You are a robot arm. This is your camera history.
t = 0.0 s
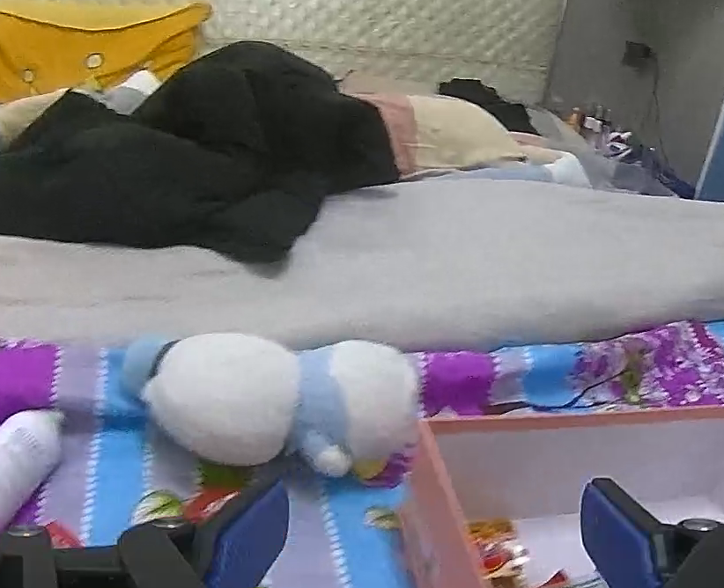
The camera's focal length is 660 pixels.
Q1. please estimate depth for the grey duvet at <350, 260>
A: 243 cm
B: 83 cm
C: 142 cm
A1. B: 83 cm

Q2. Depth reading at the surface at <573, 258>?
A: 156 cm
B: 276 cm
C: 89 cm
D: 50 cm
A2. C: 89 cm

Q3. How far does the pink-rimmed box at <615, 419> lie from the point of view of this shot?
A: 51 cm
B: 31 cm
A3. A: 51 cm

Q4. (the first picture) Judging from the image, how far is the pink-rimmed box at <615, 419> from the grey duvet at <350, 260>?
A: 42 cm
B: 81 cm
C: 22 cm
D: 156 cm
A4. A: 42 cm

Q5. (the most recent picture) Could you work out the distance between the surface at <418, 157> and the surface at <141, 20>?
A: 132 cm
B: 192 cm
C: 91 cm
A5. C: 91 cm

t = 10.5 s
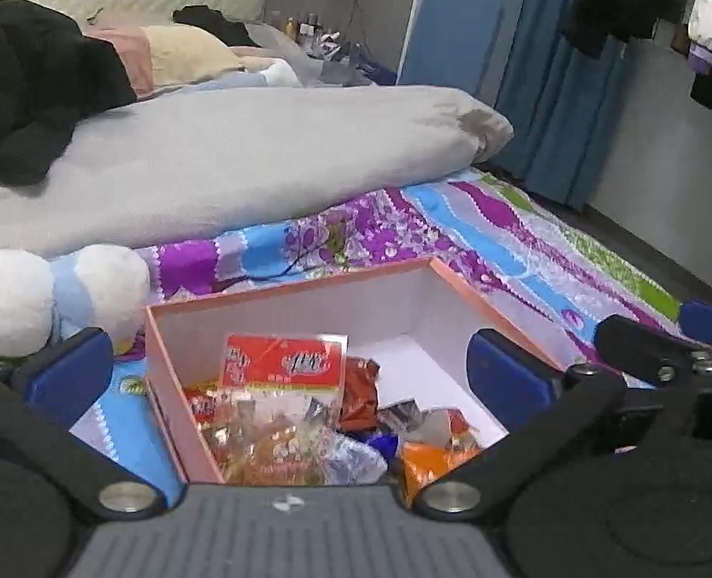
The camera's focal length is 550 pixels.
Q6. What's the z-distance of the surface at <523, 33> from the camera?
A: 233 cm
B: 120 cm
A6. A: 233 cm

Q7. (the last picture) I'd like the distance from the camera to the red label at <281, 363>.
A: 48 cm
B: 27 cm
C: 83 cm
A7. A: 48 cm

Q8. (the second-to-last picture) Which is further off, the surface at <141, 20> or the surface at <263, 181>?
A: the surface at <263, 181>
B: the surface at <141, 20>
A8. B: the surface at <141, 20>

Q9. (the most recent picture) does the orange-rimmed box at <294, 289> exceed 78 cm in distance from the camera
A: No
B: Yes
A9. A: No

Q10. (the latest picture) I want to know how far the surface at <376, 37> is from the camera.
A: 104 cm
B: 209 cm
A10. B: 209 cm

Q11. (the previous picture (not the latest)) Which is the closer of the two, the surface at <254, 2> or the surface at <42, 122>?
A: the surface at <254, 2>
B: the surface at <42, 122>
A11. B: the surface at <42, 122>

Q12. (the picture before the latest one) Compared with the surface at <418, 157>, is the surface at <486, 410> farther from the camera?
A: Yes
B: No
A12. B: No

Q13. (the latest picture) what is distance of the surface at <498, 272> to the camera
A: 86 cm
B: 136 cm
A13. A: 86 cm

